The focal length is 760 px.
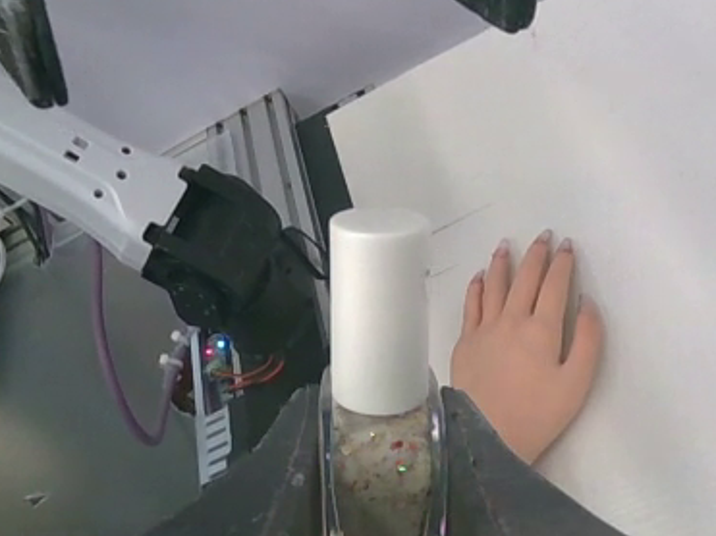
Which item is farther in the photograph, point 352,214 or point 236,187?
point 236,187

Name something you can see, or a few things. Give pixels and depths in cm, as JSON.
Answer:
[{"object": "white cap", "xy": [381, 307], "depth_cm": 11.5}]

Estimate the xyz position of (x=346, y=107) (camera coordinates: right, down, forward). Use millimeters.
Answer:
(-10, -155, 741)

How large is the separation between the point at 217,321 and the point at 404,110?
0.953 ft

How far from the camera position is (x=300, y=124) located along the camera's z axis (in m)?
0.776

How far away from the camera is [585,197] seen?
543 mm

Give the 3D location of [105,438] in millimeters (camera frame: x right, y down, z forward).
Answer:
(-203, 138, 605)

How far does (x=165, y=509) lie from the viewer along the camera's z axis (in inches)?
21.03

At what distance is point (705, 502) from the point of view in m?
0.382

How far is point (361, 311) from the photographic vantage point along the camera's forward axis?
116 mm

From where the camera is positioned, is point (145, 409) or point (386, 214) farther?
point (145, 409)

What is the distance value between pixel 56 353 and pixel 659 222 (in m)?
0.530

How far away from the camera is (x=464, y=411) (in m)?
0.127

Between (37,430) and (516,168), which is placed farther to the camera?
(37,430)

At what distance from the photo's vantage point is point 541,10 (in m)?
0.700

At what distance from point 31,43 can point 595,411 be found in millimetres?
400

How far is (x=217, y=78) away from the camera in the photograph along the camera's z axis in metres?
0.789

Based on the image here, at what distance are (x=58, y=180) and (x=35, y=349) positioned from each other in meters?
0.316
